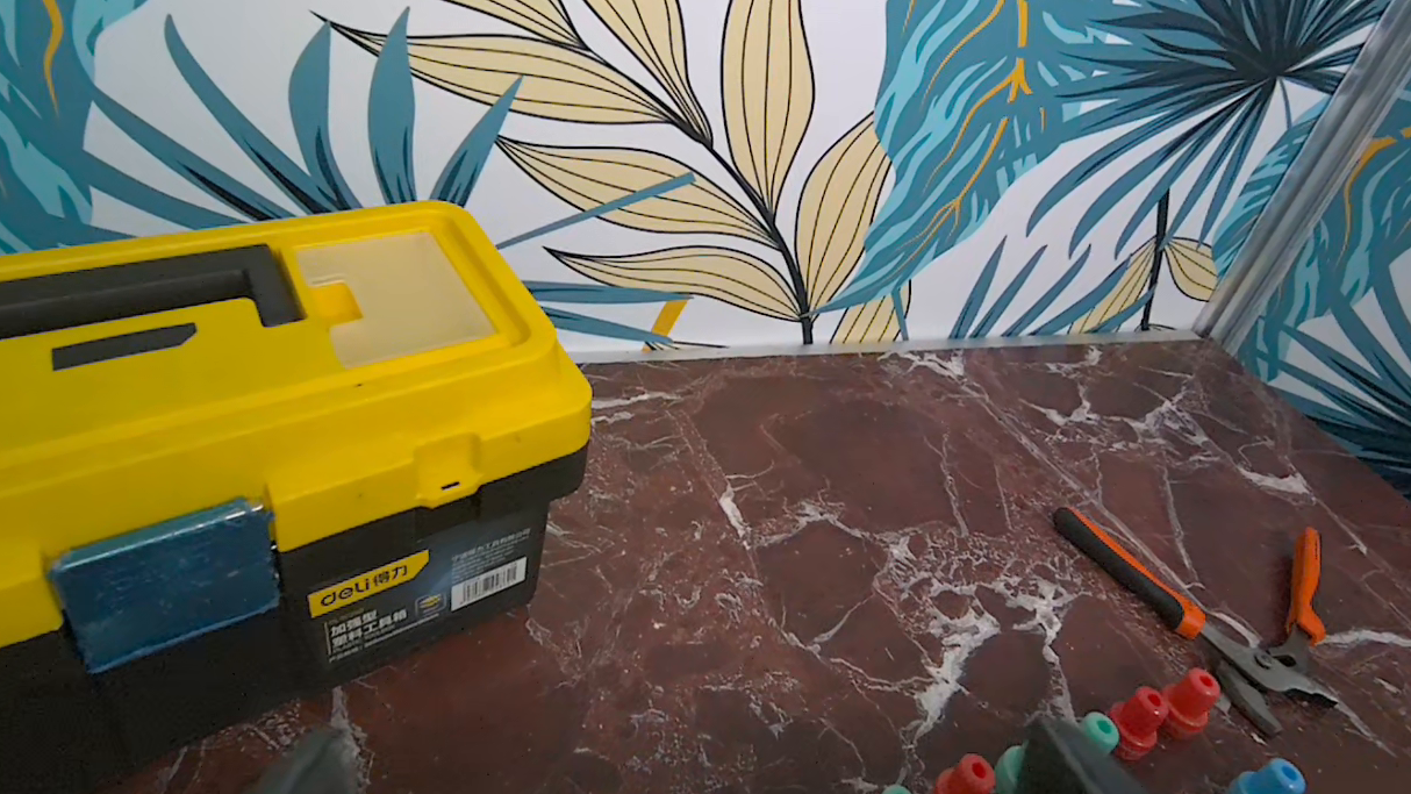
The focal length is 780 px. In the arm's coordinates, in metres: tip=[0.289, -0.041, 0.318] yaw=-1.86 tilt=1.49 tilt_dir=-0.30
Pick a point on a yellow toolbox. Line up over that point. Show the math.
Yellow toolbox: pixel (57, 440)
Going straight down, the gripper lands: below the picture
Error right in the picture ≈ -0.200 m
Error up in the picture ≈ 0.156 m
Picture right, in the arm's axes = (cos(yaw), sin(yaw)) = (cos(-1.86), sin(-1.86)) = (-0.285, -0.958)
Picture up, in the arm's axes = (-sin(yaw), cos(yaw)) = (0.958, -0.285)
Move = error right × picture right + error up × picture up = -0.200 × (-0.285, -0.958) + 0.156 × (0.958, -0.285) = (0.206, 0.147) m
New position = tip + move = (0.289, -0.041) + (0.206, 0.147) = (0.495, 0.106) m
Distance to move = √(0.206² + 0.147²) = 0.253 m
Lined up before moving (within 0.02 m)? 0.253 ≥ 0.02, so no
